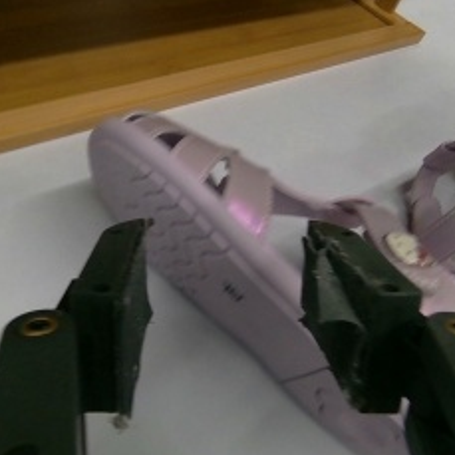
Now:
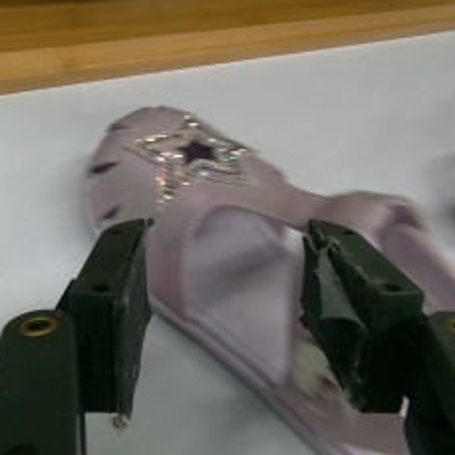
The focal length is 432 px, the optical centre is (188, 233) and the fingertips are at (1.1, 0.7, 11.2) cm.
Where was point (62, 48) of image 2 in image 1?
out of view
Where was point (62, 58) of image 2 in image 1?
out of view
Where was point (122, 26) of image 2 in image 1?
[29, 90]
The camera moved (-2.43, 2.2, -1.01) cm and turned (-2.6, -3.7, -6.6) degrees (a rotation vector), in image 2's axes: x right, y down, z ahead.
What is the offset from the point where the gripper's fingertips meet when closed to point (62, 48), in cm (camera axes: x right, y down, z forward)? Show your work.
Match in image 1: out of view, so can't triangulate
Estimated depth ≈ 23.0 cm
Right of the camera = (x − centre x) × depth / focal length = (62 − 188) × 23.0 / 432 = -6.7 cm
Down from the camera = (y − centre y) × depth / focal length = (48 − 233) × 23.0 / 432 = -9.8 cm
Offset = (right, down, depth) − fingertips = (-6.7, -9.8, 23.0) − (1.1, 0.7, 11.2) = (-7.8, -10.5, 11.8) cm
Is that point where the fingertips would close? no
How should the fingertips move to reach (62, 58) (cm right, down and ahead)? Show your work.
Match in image 1: out of view, so can't triangulate
Estimated depth ≈ 22.7 cm
Right of the camera = (x − centre x) × depth / focal length = (62 − 188) × 22.7 / 432 = -6.6 cm
Down from the camera = (y − centre y) × depth / focal length = (58 − 233) × 22.7 / 432 = -9.2 cm
Offset = (right, down, depth) − fingertips = (-6.6, -9.2, 22.7) − (1.1, 0.7, 11.2) = (-7.7, -9.9, 11.5) cm
Is that point where the fingertips would close? no
